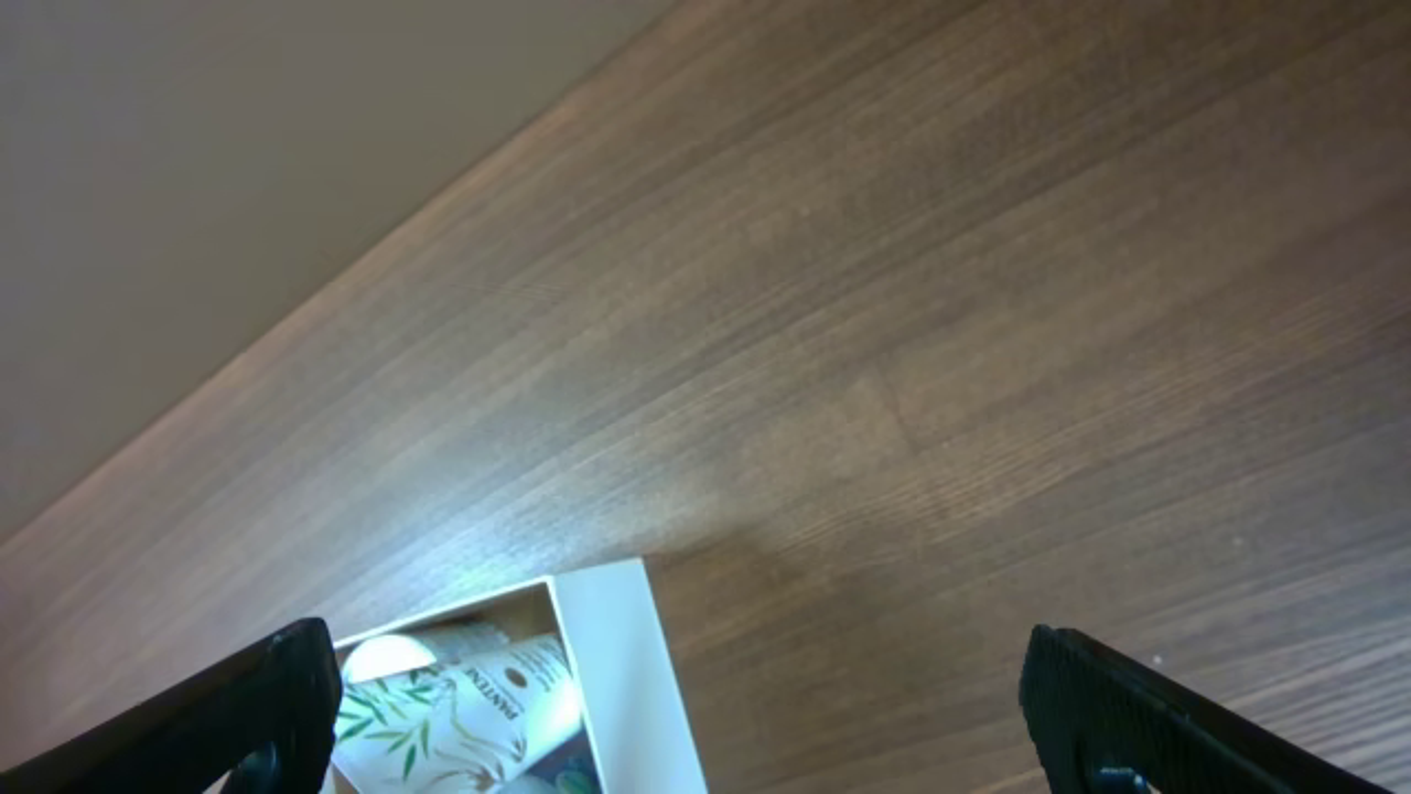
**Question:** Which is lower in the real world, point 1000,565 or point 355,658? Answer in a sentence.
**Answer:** It's point 1000,565.

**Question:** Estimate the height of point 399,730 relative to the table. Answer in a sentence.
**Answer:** Its height is 191 mm.

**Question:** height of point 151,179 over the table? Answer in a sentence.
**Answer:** It's 153 mm up.

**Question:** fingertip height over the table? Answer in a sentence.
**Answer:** I'd estimate 323 mm.

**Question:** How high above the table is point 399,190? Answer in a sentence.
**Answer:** Its height is 25 mm.

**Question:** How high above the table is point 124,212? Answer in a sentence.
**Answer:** It's 150 mm up.

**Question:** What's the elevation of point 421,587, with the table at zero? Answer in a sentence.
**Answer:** Its height is 0 mm.

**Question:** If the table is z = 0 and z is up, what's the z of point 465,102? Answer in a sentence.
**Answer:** It's 49 mm up.

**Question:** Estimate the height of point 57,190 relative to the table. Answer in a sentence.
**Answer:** Its height is 184 mm.

